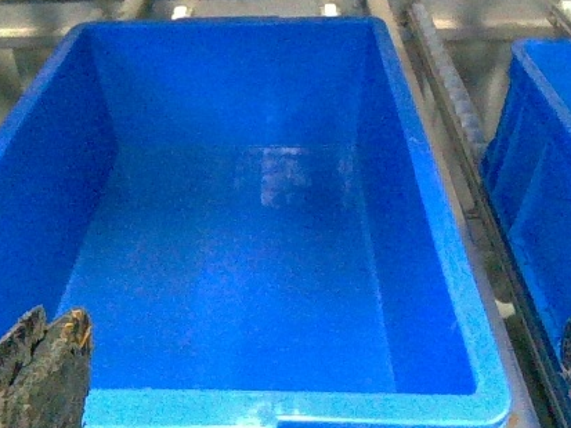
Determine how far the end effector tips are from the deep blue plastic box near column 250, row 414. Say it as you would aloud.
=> Eighteen centimetres.
